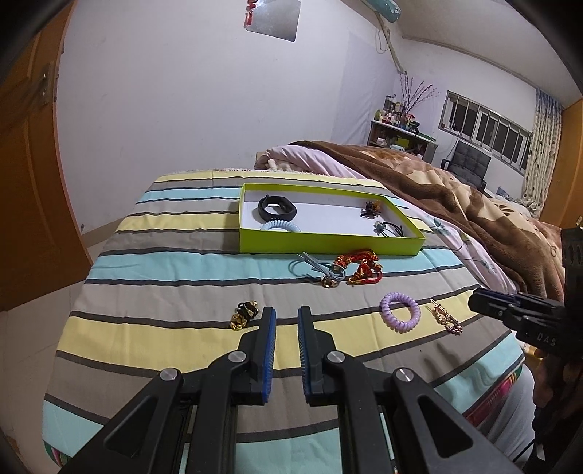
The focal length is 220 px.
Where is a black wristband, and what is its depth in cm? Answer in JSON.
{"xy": [284, 203], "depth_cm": 35.4}
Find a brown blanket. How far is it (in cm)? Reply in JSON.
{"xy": [418, 185], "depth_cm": 71.1}
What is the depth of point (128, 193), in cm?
99.6
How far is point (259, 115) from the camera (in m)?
1.274
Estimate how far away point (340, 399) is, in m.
0.061
